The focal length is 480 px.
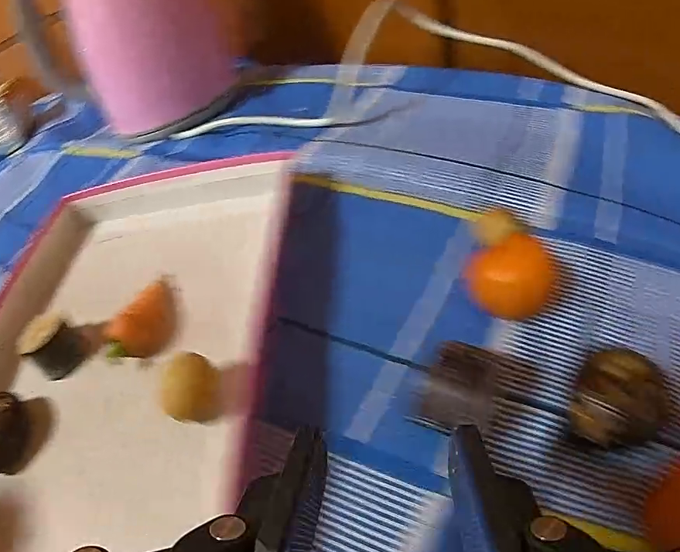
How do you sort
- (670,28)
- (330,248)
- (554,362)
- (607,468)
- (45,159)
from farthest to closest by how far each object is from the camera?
(45,159) → (670,28) → (330,248) → (554,362) → (607,468)

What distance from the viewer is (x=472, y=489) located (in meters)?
0.084

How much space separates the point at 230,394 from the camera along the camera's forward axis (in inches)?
8.08

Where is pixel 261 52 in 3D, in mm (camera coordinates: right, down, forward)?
(-102, -281, 546)

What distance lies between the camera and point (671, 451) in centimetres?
15.1

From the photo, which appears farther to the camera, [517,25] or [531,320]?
[517,25]

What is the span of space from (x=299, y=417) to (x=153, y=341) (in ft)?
0.300

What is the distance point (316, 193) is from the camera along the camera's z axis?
31.2 centimetres

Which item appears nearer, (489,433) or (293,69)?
(489,433)

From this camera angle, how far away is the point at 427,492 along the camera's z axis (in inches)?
6.45

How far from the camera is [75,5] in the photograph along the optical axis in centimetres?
34.4

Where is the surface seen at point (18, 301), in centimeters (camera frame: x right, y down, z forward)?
(-21.5, 1.2, 26.5)

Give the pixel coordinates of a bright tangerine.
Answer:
(510, 274)

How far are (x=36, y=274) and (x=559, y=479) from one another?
13.11 inches

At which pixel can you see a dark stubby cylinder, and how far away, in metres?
(459,386), 0.160 metres

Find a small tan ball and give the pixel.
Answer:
(498,226)

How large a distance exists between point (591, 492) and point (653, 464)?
0.031 m

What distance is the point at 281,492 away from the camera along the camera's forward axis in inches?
3.35

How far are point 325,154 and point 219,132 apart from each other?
0.421ft

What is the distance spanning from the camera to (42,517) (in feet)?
0.560
